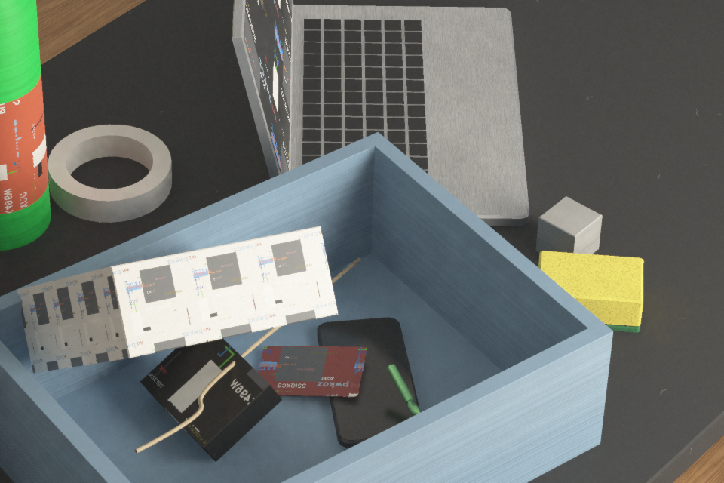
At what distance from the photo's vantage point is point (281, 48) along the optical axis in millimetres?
2361

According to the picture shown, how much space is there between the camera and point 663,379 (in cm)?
212.4

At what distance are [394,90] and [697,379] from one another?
440 millimetres

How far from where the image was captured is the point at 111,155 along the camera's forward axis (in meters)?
2.329

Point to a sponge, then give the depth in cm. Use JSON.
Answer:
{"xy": [600, 285], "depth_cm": 215.7}

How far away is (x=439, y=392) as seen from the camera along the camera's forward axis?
2103mm

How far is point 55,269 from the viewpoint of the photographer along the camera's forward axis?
7.252ft

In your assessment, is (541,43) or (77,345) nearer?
(77,345)

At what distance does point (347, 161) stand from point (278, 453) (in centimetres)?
25.7

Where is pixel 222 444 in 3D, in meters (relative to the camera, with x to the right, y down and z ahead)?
(-0.108, 0.158, 2.029)

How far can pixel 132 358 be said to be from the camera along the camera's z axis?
2.116 metres

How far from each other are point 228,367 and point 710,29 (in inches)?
27.70

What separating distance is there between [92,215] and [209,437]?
316 mm

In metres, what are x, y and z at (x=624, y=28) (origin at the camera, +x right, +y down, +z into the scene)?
(0.251, -0.204, 2.498)

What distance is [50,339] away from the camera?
1.961m

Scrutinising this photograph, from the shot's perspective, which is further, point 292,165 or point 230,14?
point 230,14

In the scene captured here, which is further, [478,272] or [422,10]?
[422,10]

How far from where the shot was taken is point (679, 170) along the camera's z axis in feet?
7.657
